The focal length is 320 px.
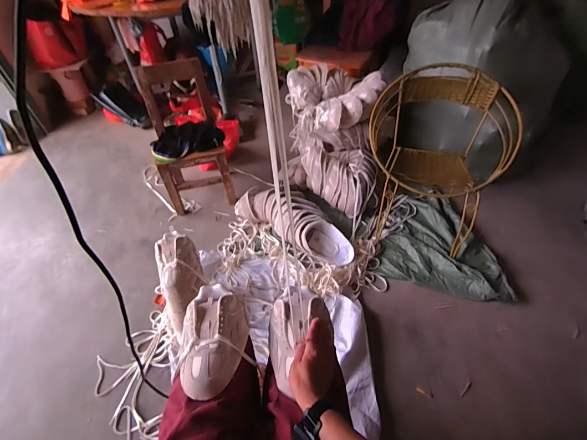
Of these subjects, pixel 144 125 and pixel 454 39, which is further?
pixel 144 125

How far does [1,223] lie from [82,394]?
4.008ft

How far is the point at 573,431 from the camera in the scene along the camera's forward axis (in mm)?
1094

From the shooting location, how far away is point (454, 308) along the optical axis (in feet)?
4.237

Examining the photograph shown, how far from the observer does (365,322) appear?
1172 mm

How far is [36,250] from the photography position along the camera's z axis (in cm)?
154.1

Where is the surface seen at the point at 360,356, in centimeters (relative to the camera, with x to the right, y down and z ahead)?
(22.5, 46.2, 108.3)

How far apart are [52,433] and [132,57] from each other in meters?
2.337

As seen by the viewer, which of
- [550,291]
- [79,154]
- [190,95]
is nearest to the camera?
[550,291]

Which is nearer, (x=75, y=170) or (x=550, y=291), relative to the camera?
(x=550, y=291)

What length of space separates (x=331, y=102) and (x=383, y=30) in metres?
0.933

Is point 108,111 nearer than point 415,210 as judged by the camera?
No

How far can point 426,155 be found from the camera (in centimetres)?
158.9

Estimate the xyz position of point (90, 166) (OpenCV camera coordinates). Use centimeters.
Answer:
(-128.1, -33.5, 201.8)

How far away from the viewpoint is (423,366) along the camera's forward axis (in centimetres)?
109.5

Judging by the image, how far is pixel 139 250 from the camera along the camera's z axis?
58.39 inches

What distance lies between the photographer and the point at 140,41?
234.2cm

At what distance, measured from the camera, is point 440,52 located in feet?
5.629

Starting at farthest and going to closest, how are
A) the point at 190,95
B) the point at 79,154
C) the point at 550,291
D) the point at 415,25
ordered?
the point at 190,95
the point at 79,154
the point at 415,25
the point at 550,291

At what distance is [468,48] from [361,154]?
708 millimetres

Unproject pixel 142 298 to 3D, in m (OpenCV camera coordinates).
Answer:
(-0.601, 0.314, 1.274)

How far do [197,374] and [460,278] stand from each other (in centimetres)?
119.8

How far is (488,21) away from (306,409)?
183.2cm
